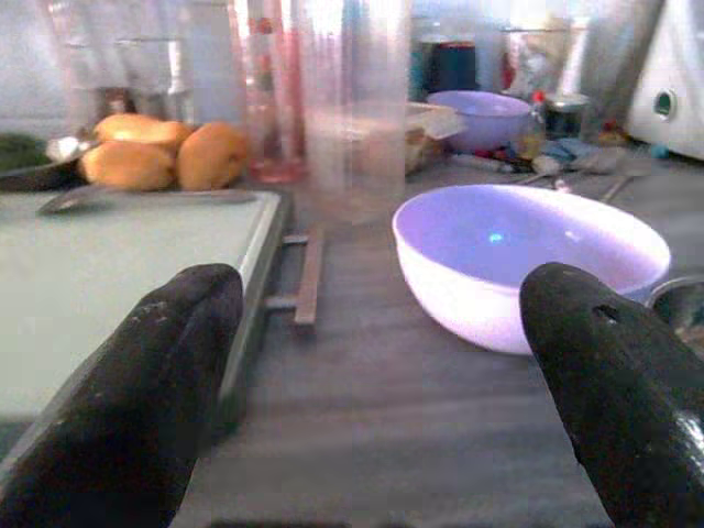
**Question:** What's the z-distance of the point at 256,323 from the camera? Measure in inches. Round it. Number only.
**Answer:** 10

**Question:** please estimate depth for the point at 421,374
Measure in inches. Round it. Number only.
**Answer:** 9

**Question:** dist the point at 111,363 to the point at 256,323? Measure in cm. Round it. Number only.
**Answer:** 19

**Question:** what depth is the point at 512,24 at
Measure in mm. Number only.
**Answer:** 663

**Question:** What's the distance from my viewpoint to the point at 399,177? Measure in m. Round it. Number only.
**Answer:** 0.41

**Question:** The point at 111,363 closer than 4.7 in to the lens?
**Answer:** Yes

